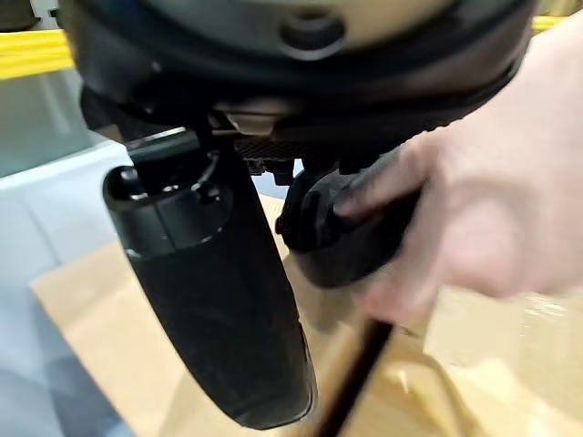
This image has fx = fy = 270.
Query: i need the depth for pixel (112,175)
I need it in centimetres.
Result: 6.6 cm
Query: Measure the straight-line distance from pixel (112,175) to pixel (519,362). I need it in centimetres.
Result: 26.7 cm
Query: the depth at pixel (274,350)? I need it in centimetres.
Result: 7.7 cm
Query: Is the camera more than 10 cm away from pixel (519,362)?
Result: yes
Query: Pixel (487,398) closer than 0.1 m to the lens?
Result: no
